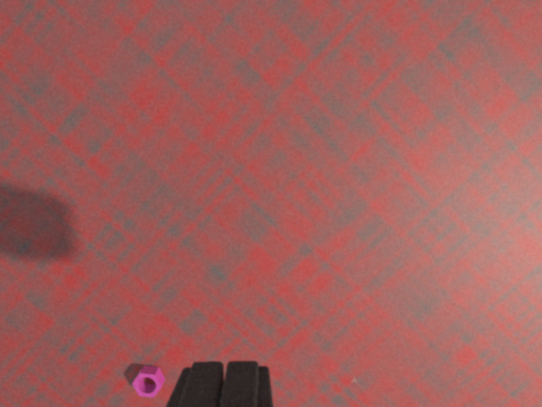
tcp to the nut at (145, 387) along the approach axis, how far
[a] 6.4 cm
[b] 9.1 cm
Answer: a
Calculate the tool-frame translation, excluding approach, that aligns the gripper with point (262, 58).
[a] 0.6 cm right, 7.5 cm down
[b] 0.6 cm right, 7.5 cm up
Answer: b
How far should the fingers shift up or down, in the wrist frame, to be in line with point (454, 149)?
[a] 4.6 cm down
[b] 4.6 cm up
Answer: b
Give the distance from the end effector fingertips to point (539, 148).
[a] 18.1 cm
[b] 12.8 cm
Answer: b
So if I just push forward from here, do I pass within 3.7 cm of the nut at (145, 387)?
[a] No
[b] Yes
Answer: a
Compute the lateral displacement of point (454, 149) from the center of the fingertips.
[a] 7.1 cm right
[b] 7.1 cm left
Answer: a
